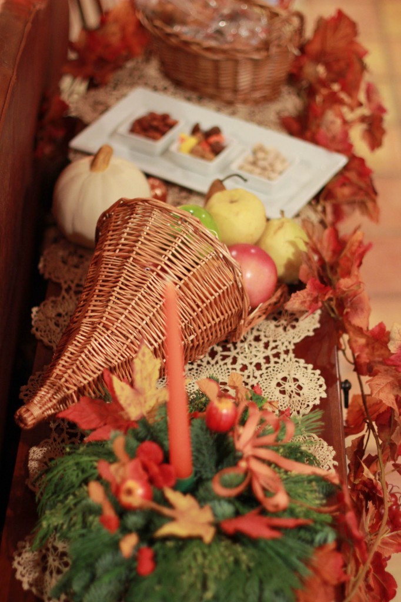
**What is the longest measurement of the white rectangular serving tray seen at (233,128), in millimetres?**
376

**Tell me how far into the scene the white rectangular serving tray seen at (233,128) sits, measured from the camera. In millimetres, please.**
1513

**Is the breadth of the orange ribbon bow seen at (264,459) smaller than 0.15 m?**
yes

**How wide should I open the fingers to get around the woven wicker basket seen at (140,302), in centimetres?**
17.9

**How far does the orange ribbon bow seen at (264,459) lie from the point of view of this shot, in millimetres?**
922

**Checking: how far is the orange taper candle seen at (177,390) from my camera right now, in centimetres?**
84.8

